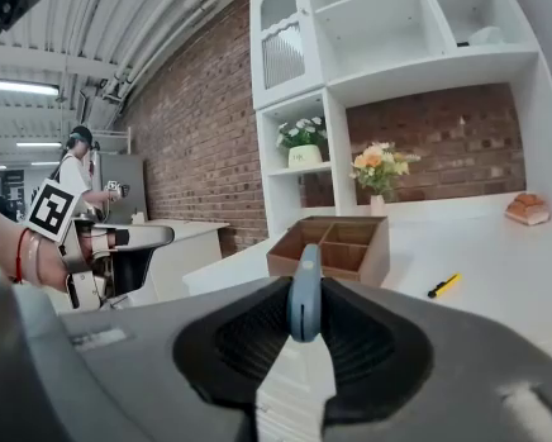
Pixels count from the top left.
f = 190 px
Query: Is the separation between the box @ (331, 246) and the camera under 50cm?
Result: Yes
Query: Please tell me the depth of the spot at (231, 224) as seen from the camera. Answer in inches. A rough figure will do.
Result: About 54in
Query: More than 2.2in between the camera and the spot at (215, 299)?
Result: Yes
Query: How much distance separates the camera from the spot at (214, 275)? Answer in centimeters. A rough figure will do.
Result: About 50cm
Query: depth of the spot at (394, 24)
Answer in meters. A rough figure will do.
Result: About 0.42m
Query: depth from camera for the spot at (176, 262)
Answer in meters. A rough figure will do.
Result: About 1.06m
